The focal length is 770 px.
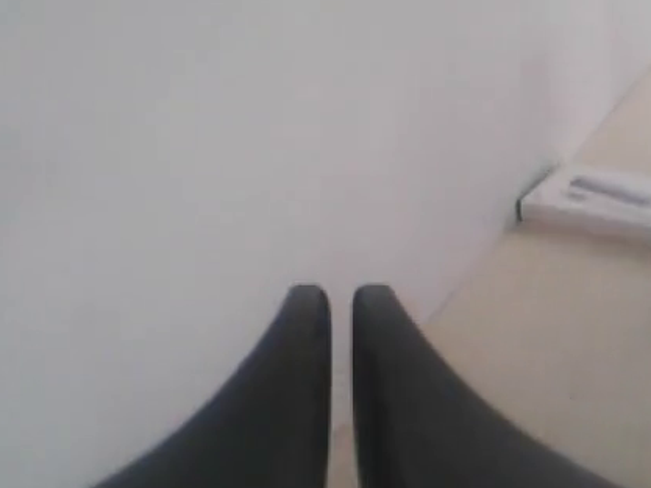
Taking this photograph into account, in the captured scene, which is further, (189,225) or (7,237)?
(189,225)

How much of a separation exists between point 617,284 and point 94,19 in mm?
530

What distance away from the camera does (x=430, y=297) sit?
2.271 feet

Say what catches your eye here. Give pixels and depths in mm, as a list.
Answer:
- white box (614, 205): 754 mm

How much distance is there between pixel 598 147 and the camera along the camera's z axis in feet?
2.910

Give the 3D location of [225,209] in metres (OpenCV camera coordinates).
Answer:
(-0.059, -0.020, 0.455)

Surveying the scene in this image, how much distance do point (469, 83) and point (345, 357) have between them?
588 mm

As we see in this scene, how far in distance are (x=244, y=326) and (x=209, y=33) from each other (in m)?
0.186

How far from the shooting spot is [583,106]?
87.9 cm

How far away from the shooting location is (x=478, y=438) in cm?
7.2

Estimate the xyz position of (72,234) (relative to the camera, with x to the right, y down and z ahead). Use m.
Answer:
(-0.121, -0.005, 0.374)

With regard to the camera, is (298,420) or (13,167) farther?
(13,167)

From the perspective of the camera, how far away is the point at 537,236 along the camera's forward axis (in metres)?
0.798

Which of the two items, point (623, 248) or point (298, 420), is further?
point (623, 248)

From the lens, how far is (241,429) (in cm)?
7.6

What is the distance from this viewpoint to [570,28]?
802 millimetres

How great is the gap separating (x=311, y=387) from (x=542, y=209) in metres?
0.742

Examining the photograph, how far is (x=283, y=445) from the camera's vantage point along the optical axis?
0.072 meters
